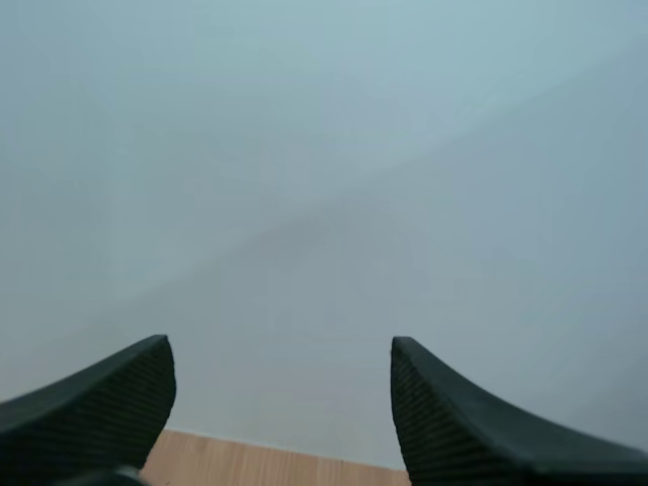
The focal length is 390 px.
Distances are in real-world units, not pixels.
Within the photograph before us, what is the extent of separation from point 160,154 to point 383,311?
216 millimetres

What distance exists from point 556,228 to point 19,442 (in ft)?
1.039

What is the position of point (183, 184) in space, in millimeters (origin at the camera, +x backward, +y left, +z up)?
(-294, 107, 47)

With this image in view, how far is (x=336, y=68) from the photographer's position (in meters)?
0.246

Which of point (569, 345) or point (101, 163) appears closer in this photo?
point (101, 163)

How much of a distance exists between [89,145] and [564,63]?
1.059 feet

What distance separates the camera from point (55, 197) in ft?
1.013

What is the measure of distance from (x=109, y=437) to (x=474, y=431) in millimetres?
74

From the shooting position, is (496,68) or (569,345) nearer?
(496,68)

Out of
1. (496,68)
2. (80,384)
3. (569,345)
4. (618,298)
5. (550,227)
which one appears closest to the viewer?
(80,384)

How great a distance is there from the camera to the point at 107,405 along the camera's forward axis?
0.082m

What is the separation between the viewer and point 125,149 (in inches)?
11.17

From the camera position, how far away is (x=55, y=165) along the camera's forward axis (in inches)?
11.59

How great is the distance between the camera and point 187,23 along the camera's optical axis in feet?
0.785

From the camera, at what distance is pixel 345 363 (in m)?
0.373

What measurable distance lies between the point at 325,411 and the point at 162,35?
14.19 inches

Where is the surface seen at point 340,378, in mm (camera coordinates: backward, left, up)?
(-383, -14, -128)

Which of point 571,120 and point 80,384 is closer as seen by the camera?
point 80,384

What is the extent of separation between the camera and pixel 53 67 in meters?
0.258

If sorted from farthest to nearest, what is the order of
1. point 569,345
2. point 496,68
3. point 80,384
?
point 569,345, point 496,68, point 80,384

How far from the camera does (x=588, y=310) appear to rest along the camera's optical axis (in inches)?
12.66

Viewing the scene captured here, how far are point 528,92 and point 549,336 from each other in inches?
8.24

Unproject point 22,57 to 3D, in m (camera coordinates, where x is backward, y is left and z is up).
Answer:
(-0.256, 0.200, 0.125)
